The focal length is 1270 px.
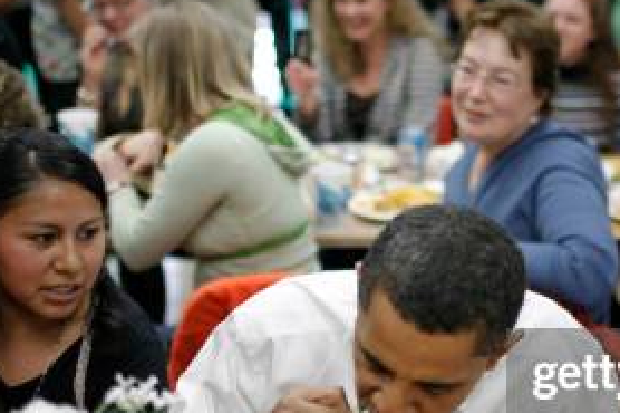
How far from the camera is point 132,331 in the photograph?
2.54 meters

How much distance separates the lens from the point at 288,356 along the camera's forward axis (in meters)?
2.11

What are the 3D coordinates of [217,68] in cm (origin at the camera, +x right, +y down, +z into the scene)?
(-26, -40, 368)

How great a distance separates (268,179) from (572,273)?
92 cm

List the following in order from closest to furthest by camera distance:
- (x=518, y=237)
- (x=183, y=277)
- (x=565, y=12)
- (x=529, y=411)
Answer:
1. (x=529, y=411)
2. (x=518, y=237)
3. (x=565, y=12)
4. (x=183, y=277)

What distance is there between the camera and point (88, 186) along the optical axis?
2.49 m

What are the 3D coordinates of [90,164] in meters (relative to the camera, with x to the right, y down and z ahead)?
(-0.43, -0.08, 2.53)

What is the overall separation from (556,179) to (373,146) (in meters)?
1.66

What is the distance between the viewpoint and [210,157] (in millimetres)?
3472

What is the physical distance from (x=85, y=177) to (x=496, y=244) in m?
0.95

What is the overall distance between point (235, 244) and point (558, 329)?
4.97ft

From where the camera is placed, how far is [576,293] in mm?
3105

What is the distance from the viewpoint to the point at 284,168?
3.59m

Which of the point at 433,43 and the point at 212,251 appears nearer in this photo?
the point at 212,251

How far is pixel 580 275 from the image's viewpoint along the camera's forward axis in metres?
3.09

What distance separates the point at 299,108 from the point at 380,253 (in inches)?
125

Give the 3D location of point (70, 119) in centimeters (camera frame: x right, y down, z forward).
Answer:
(-80, -29, 433)

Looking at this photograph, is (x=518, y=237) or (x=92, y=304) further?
(x=518, y=237)

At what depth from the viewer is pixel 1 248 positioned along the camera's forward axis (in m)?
2.45

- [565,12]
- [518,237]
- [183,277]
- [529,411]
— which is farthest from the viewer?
[183,277]

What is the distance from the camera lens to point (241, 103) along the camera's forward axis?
3682mm

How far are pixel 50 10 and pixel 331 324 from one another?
4521 millimetres
